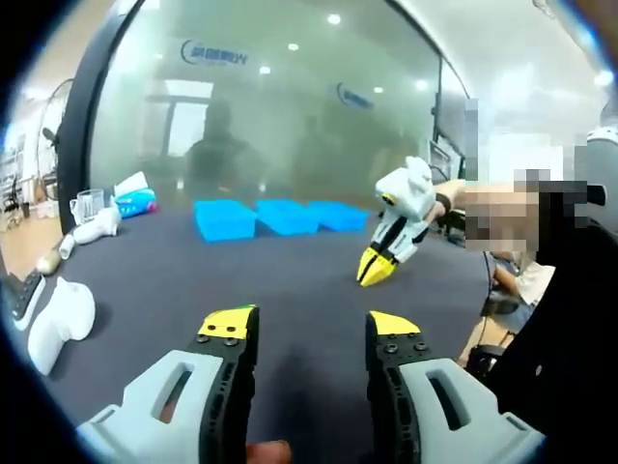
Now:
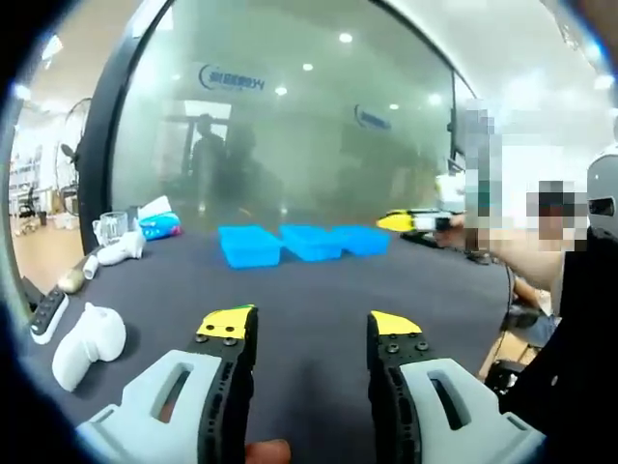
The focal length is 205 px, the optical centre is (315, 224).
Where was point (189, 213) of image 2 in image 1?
[168, 191]
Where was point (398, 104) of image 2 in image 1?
[382, 87]
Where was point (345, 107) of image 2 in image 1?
[328, 86]
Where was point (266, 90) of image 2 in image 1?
[248, 67]
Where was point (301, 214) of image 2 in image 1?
[278, 188]
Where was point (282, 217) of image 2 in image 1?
[260, 194]
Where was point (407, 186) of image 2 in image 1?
[389, 167]
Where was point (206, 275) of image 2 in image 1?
[182, 250]
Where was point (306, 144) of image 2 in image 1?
[286, 121]
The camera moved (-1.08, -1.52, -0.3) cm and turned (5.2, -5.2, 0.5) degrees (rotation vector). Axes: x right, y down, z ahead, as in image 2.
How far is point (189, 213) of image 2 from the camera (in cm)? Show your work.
Match in image 1: (168, 191)
Lens distortion: too large to triangulate
Estimated depth ~ 57.8 cm
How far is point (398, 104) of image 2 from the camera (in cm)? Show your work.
Match in image 1: (382, 87)
Lens distortion: too large to triangulate
Estimated depth ~ 89.2 cm
